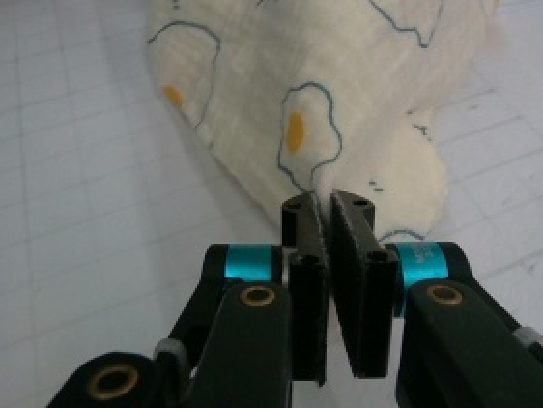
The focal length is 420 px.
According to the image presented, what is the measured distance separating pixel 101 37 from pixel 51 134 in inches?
2.84

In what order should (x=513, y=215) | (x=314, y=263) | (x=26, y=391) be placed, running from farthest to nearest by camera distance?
(x=513, y=215) → (x=26, y=391) → (x=314, y=263)

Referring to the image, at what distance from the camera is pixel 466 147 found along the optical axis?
178 mm

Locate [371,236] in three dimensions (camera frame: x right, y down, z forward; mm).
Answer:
(20, 7, 82)

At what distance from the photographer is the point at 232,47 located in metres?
0.166

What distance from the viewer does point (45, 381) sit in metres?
0.130

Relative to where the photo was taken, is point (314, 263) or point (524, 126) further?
point (524, 126)

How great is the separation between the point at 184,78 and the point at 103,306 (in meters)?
0.104

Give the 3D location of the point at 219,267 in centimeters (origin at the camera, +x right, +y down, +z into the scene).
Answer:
(-1.0, 1.3, 8.2)

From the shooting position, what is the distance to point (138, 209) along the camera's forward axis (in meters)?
0.166

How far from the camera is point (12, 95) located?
20.7 centimetres

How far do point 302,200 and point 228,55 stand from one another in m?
0.091

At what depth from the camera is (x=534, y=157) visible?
0.570 ft

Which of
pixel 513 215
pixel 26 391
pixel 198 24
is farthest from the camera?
pixel 198 24

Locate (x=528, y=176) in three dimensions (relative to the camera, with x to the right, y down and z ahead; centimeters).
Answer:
(10.5, -1.1, 16.8)

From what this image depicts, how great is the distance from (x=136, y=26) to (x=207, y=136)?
10.3 cm

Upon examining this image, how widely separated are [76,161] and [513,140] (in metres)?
0.189

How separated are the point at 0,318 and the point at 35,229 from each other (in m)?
0.035

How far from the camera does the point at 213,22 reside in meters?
0.174

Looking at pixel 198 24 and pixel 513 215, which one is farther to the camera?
pixel 198 24

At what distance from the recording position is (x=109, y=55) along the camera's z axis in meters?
0.223

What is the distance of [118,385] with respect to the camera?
0.176 feet
